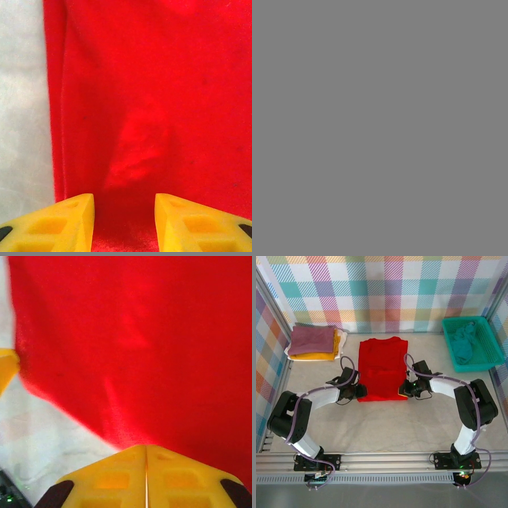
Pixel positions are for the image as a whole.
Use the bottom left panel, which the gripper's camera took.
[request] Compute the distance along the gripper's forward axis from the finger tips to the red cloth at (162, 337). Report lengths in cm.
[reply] Approximately 6 centimetres.
